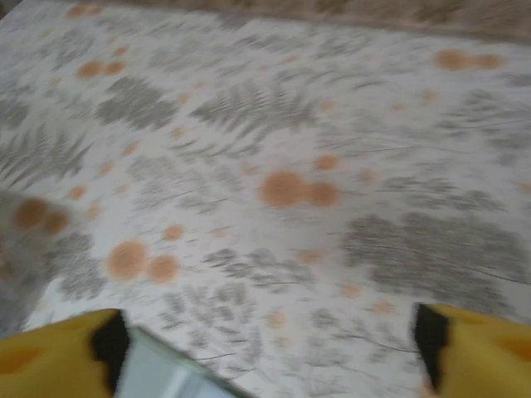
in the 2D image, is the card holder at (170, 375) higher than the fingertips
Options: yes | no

no

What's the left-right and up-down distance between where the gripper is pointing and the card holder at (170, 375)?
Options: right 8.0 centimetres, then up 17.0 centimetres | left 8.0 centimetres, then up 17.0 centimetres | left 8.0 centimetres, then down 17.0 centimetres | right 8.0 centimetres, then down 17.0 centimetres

left 8.0 centimetres, then down 17.0 centimetres

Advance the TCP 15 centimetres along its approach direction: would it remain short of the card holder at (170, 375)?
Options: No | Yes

No

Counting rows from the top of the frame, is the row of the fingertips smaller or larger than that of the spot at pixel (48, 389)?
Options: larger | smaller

smaller

